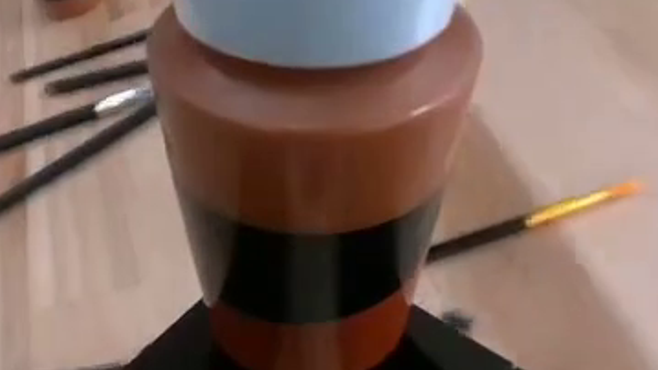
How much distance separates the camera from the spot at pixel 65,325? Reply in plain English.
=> The distance from the camera to the spot at pixel 65,325 is 188 millimetres.
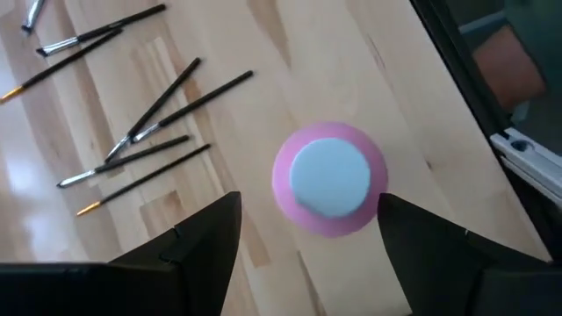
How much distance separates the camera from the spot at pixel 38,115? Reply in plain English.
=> The distance from the camera to the spot at pixel 38,115 is 307 millimetres.
